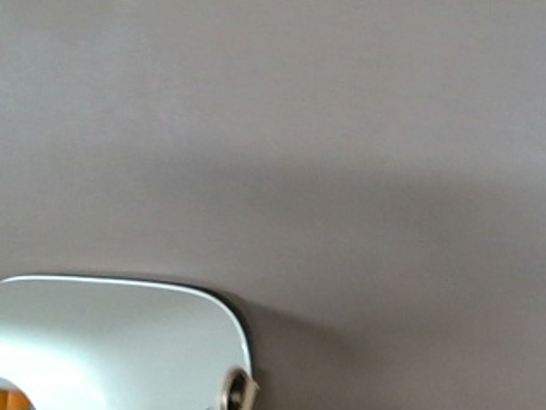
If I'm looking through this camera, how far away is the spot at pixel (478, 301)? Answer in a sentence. I'd estimate 42.7cm.
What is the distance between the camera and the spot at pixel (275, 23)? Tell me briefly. Looks like 47.4cm.
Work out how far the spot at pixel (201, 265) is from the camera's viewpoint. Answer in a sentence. It's 50.4cm away.
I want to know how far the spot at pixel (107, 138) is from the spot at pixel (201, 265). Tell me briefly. 12.0cm
